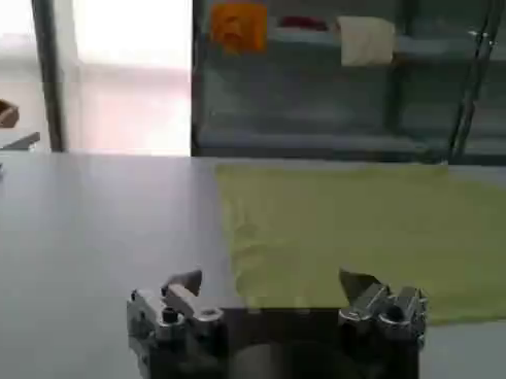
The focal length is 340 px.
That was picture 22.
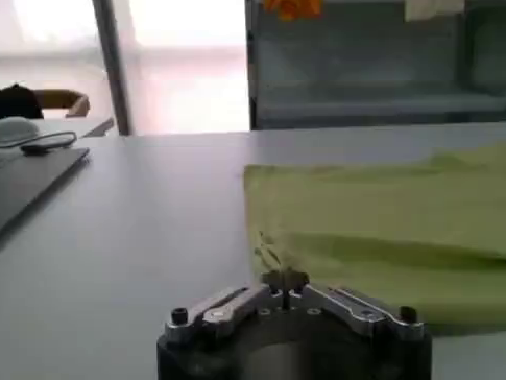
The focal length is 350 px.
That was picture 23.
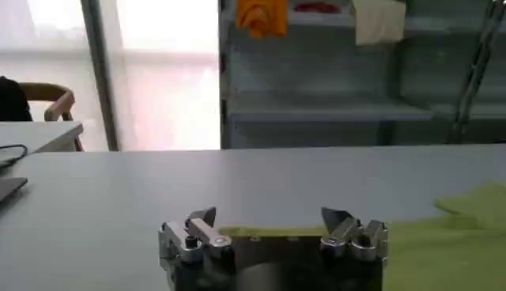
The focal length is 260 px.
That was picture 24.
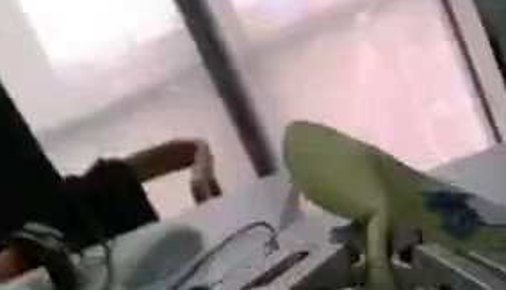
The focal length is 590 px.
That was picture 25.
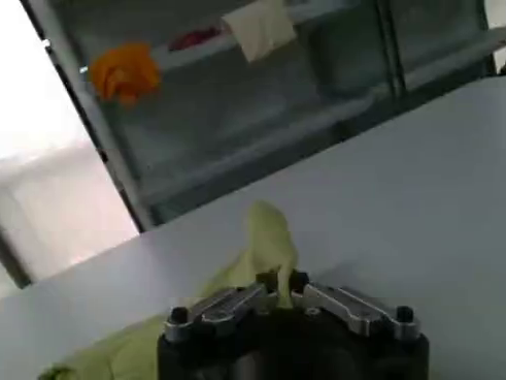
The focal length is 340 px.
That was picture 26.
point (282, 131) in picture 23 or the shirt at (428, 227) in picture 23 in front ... The shirt at (428, 227) in picture 23
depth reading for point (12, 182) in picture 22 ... 48 centimeters
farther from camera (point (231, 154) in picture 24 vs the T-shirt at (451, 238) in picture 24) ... Point (231, 154) in picture 24
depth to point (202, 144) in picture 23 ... 62 centimeters
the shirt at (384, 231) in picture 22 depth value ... 41 centimeters
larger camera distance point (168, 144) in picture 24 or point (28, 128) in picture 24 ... Point (168, 144) in picture 24
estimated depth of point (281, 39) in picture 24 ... 130 centimeters
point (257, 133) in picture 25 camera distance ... 188 centimeters
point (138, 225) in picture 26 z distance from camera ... 101 centimeters
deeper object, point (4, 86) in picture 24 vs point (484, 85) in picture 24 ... Point (484, 85) in picture 24
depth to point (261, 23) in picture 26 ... 108 centimeters
